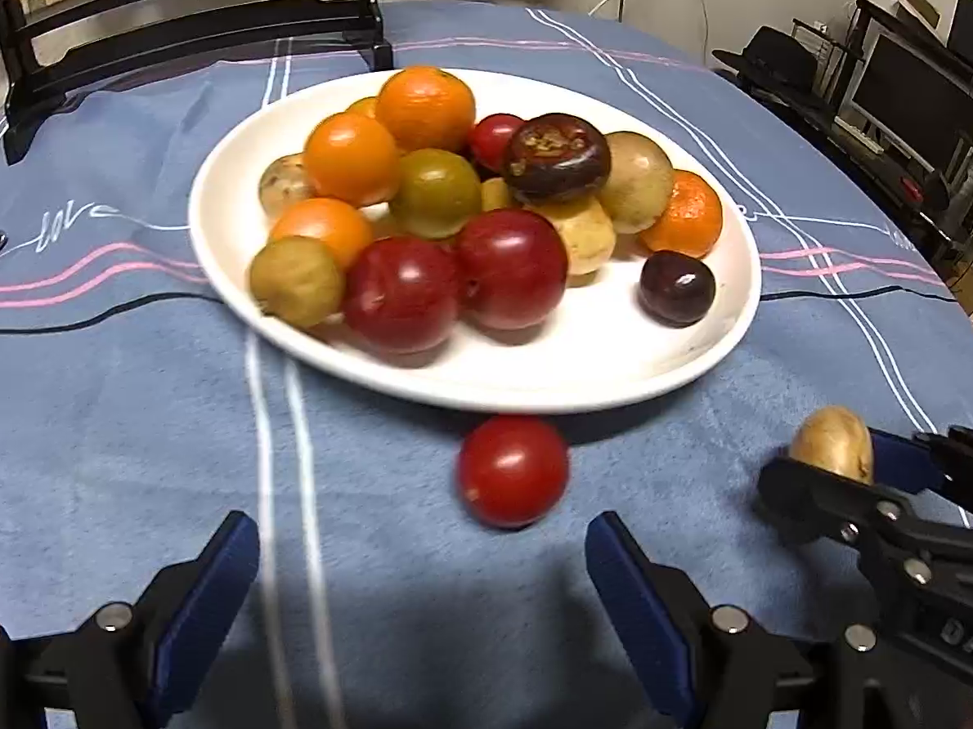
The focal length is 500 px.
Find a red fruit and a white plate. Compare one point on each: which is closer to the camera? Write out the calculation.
Red fruit: pixel (513, 263), depth ~ 15.4 cm
White plate: pixel (599, 352), depth ~ 17.7 cm
Depths: 15.4 < 17.7
Closer: red fruit
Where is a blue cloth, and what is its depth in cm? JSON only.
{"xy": [422, 728], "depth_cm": 10.6}
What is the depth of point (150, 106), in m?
0.31
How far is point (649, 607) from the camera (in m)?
0.08
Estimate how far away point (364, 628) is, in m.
0.12
